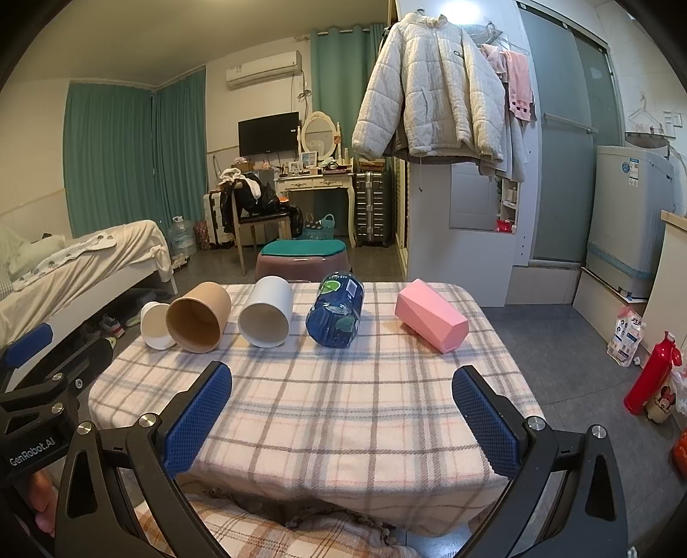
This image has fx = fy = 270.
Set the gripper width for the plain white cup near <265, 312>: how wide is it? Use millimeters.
Roughly 64 millimeters
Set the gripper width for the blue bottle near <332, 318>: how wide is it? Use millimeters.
Roughly 61 millimeters
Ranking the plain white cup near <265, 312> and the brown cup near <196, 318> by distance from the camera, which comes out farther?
The brown cup
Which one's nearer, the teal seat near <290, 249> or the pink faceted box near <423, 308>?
The pink faceted box
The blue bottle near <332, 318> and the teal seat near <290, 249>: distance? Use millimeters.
Roughly 663 millimeters
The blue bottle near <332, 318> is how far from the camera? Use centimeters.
Roughly 32.9 centimeters
